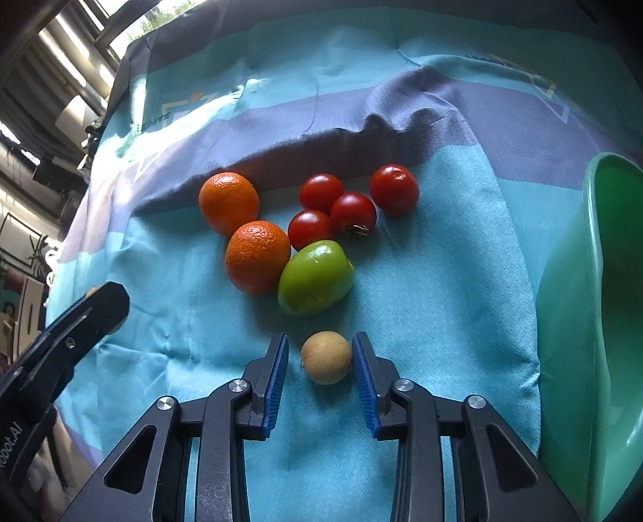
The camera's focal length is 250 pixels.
camera-to-surface at (135, 225) distance: 7.3 inches
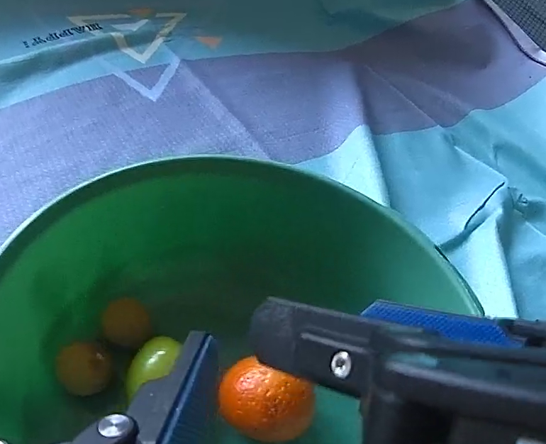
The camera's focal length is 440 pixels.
camera-to-surface at (424, 117) distance: 17.6 inches
